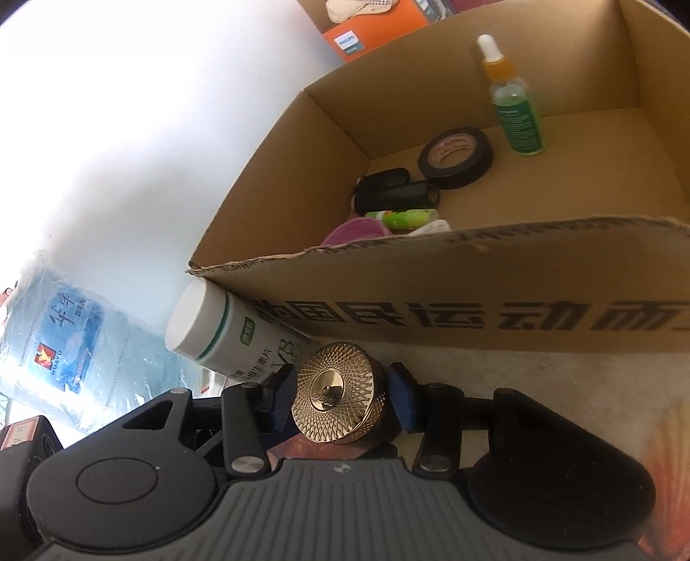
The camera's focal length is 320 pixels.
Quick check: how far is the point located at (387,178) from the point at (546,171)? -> 136 mm
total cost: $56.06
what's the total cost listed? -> the total cost is $56.06.
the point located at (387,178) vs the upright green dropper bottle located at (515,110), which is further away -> The point located at (387,178)
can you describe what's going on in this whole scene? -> a black gripper is at the bottom of the view, with a round object with a gold textured top between its fingers. behind it is an open cardboard box with a few small things inside, including a roll of black tape and a dropper bottle. a white bottle and a clear plastic bottle with a blue label are off to the left.
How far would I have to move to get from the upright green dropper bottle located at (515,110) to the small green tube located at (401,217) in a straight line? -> 115 mm
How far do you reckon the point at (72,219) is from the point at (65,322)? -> 327 mm
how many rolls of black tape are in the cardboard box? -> just one roll
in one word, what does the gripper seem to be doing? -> grasping
